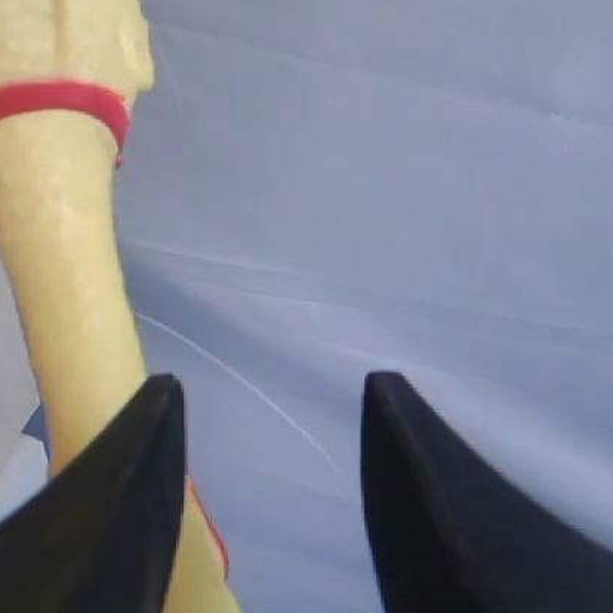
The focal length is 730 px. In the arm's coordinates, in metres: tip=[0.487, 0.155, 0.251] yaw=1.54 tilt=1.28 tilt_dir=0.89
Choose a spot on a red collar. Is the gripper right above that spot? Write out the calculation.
Red collar: at (27, 85)
Where the gripper would land: left of the image
Gap right in the image ≈ 0.062 m
Gap up in the image ≈ -0.014 m
Image right, in the arm's axes = (cos(yaw), sin(yaw)) = (cos(1.54), sin(1.54)) = (0.031, 1.000)
Image up, in the arm's axes = (-sin(yaw), cos(yaw)) = (-1.000, 0.031)
Move = gap right · image right + gap up · image up = 0.062 · (0.031, 1.000) + (-0.014) · (-1.000, 0.031) = (0.016, 0.062) m
New position = tip + move = (0.487, 0.155) + (0.016, 0.062) = (0.503, 0.217) m
Distance to move = √(0.016² + 0.062²) = 0.064 m
Lined up (within 0.02 m)? 0.064 ≥ 0.02, so no
